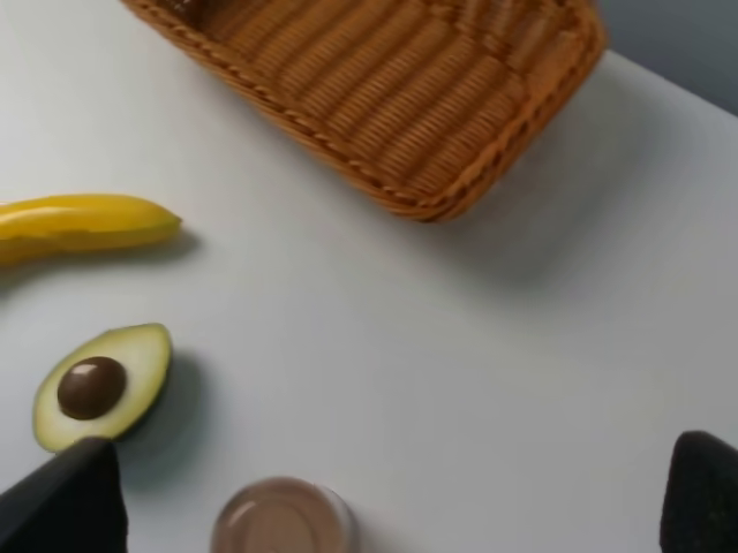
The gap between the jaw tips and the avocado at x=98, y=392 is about 12 in.
